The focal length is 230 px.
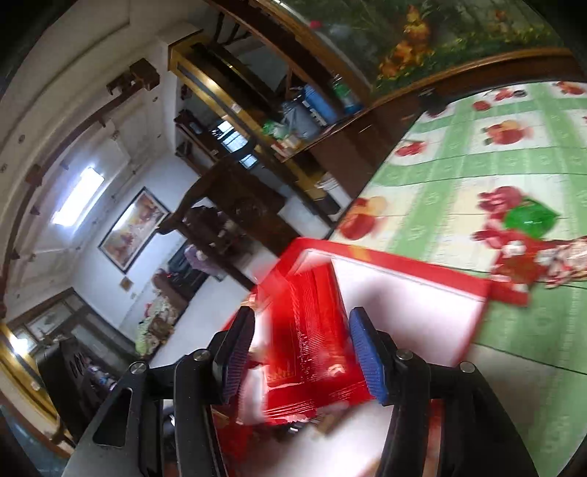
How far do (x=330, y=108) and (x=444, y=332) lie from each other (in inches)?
62.64

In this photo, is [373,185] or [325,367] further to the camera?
[373,185]

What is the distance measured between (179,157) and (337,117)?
4449 millimetres

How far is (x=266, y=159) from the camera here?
211.0 centimetres

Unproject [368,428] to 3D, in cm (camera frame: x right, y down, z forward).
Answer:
(4.8, 12.3, 11.7)

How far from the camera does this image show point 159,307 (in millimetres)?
3708

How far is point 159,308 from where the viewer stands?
370.2 cm

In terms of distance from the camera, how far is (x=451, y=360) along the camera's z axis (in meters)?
0.112

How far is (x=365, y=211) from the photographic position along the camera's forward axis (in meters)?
0.322

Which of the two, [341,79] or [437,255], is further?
[341,79]

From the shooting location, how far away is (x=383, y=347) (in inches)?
3.05

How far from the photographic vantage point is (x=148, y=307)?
3929 millimetres

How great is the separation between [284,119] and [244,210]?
4.025ft

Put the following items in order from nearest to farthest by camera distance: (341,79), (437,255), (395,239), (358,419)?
(358,419) < (437,255) < (395,239) < (341,79)

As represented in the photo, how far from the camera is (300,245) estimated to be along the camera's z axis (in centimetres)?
33.0

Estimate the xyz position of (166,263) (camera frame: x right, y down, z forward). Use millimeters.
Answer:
(-2816, 227, 4198)

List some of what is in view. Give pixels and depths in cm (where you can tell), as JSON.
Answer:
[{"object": "red packet", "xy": [312, 345], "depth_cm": 11.7}, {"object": "box", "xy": [404, 264], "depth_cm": 17.6}, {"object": "green wrapper", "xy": [528, 220]}, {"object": "tablecloth", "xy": [459, 161], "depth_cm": 23.7}]

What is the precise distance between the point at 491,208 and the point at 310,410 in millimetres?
232
